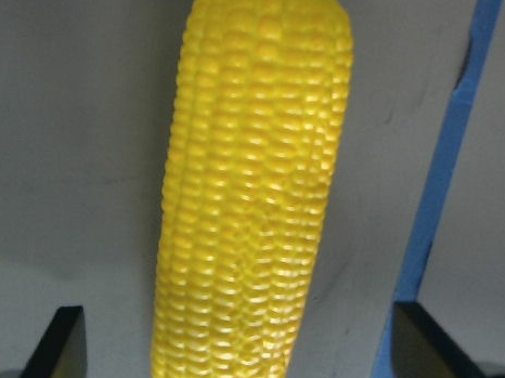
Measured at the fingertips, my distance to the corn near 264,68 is 3in.
